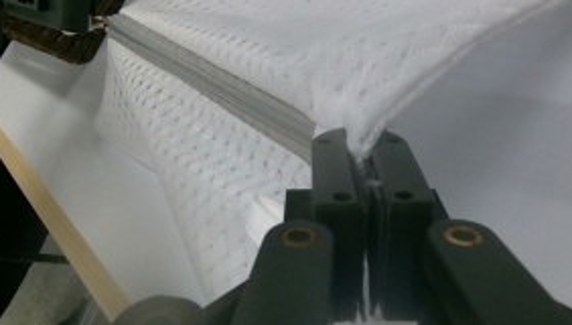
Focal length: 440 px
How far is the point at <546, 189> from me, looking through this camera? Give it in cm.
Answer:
The camera is 13.1 centimetres from the point at <546, 189>.
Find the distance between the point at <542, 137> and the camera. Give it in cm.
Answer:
The depth is 13.6 centimetres.
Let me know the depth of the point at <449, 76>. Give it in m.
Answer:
The point at <449, 76> sits about 0.165 metres away.
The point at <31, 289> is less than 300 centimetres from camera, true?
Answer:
Yes.
